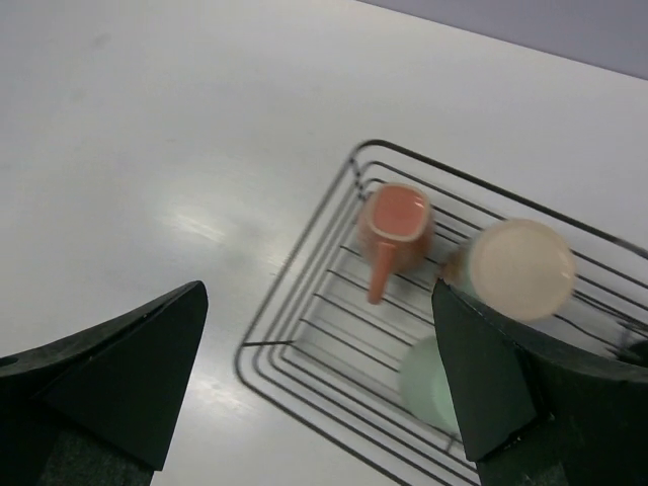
**Is the pink mug located on the left relative to the gripper in this image? (yes/no)**
no

**Give me the range from the camera to the pink mug. Answer in cm. Digits only.**
34

**You're trying to reach the pale green tumbler. Move left or right?**
right

**remaining end effector advance to the pale green tumbler? Answer in cm. Digits only.**
2

